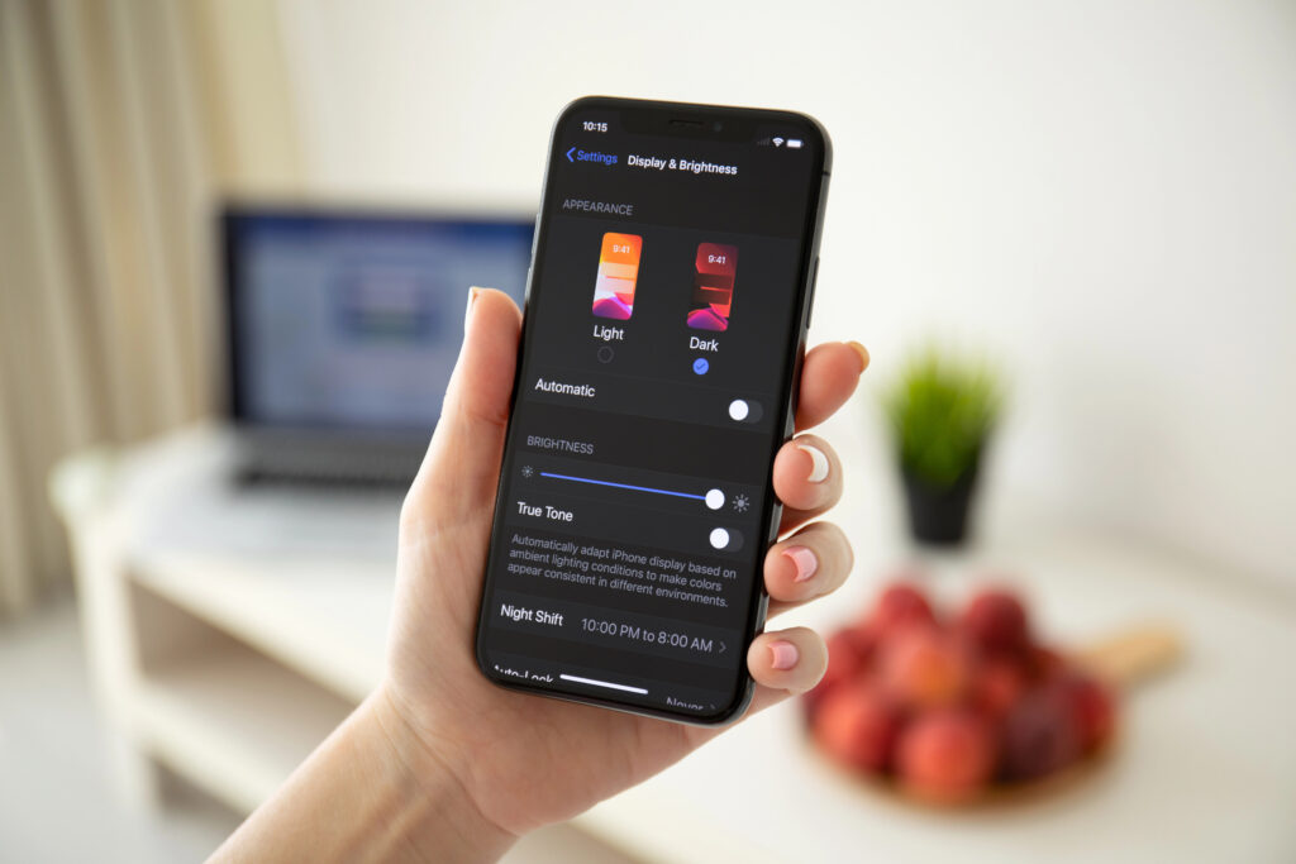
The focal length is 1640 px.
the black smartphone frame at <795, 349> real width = 0.064 m
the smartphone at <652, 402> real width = 0.065 m
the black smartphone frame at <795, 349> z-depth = 0.376 m
